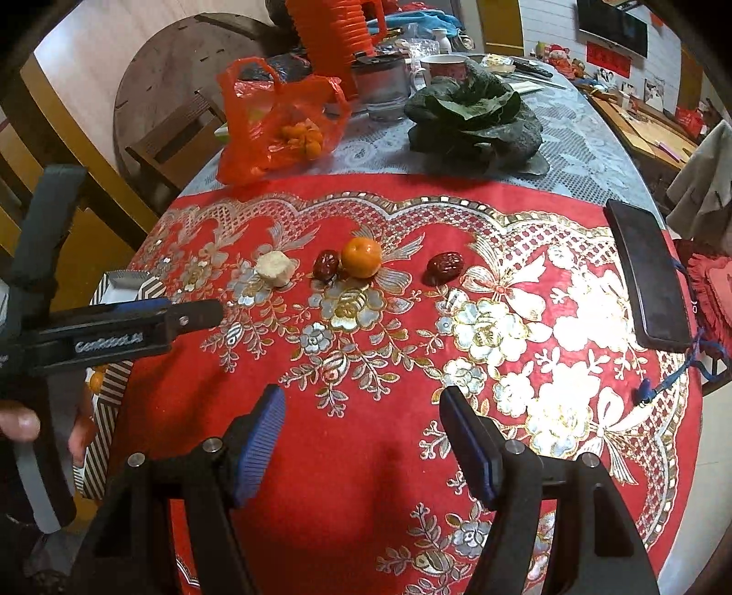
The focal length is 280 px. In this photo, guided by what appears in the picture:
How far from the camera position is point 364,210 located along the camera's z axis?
270 mm

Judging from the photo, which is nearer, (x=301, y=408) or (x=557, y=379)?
(x=557, y=379)

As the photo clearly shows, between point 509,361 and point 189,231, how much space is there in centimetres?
44.5

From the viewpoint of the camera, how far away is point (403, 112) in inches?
14.02

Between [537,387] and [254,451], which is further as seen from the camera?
[537,387]

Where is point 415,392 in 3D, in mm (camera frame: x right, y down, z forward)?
(36, 51, 177)

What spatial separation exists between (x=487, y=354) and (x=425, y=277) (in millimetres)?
77

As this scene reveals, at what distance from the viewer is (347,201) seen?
28.4 cm

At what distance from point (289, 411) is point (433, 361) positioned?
109 mm

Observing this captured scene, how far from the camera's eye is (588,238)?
189 millimetres

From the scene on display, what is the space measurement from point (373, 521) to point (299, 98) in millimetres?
517

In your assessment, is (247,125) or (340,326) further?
(247,125)

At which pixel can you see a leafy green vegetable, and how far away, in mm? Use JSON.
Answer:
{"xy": [476, 119], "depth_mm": 204}

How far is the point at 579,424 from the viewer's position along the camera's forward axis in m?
0.133

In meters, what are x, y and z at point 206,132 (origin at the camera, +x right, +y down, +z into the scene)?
(-0.562, -0.664, 0.741)

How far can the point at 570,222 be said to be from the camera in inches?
7.95

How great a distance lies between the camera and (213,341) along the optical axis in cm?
24.5

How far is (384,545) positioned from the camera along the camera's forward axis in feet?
0.437

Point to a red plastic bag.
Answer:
(279, 124)
